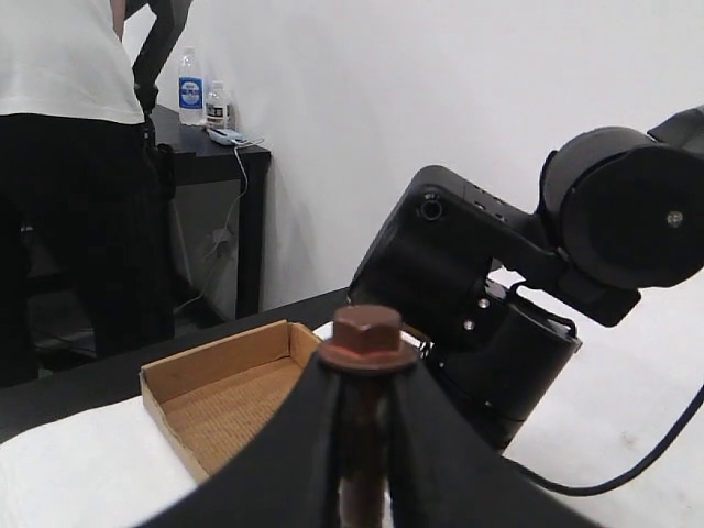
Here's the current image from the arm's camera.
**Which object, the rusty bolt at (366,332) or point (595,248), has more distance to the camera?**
Farther: point (595,248)

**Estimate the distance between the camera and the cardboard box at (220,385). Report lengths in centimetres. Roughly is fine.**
Roughly 52 cm.

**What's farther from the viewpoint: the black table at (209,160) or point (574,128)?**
That's the black table at (209,160).

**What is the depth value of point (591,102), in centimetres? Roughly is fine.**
Somewhere near 72 cm.

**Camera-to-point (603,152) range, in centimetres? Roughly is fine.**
Its depth is about 24 cm.

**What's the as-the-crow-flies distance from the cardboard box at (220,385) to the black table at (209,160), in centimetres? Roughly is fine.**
Straight line: 103 cm.

